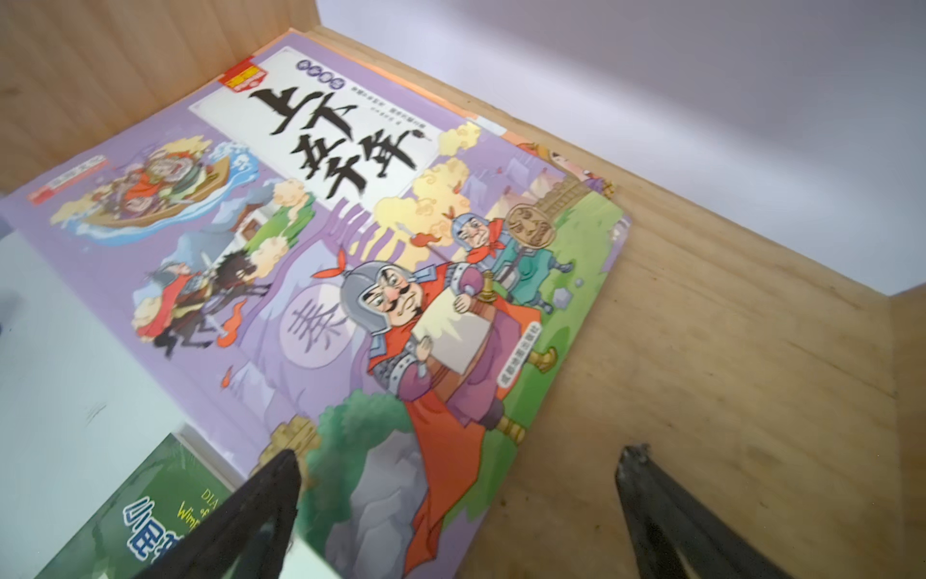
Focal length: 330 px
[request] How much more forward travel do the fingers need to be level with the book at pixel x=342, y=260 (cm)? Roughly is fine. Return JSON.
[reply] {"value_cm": 7}
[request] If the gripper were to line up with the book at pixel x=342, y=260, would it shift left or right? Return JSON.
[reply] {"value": "left"}
